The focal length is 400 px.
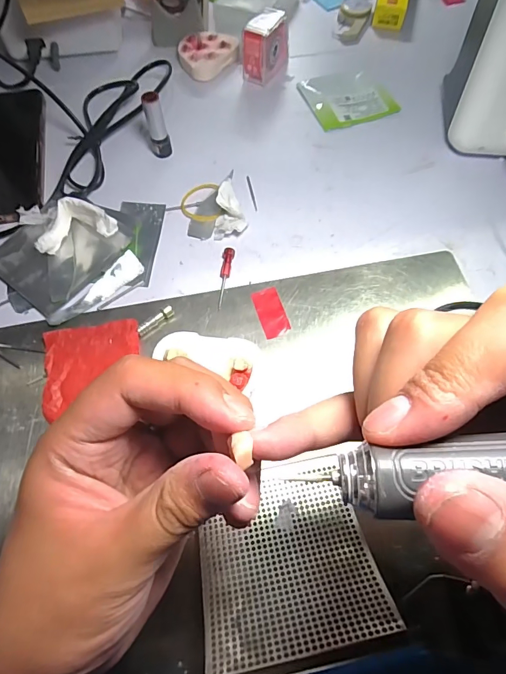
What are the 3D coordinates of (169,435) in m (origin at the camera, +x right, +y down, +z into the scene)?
(-0.038, 0.045, 0.181)

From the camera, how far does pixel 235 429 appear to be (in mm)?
132

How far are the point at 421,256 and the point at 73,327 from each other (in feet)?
0.983

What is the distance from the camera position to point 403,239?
35.8 centimetres

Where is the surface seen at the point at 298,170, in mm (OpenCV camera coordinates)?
(45, -166, 394)

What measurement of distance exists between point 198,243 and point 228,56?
251 millimetres

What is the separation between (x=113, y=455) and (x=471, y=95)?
41.5 centimetres

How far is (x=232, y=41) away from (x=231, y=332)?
362 millimetres

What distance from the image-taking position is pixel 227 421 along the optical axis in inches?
5.17

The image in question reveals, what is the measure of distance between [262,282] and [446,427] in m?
0.252

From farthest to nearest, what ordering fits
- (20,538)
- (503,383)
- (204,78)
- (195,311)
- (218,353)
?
(204,78), (195,311), (218,353), (20,538), (503,383)

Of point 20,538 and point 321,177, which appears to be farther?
point 321,177

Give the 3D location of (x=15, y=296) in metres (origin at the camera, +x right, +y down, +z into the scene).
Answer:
(-0.200, -0.034, 0.333)

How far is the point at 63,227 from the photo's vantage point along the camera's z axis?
0.337 metres

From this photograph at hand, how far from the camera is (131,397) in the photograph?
0.461 feet

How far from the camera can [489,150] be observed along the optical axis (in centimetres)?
37.5

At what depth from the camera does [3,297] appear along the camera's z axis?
1.092ft

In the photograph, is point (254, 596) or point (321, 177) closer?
point (254, 596)

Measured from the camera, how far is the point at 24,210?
34.9 cm

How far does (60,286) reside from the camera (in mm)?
331

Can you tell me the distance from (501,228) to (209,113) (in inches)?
12.39

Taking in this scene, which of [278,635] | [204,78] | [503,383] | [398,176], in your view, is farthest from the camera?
[204,78]

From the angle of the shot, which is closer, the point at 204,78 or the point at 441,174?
the point at 441,174
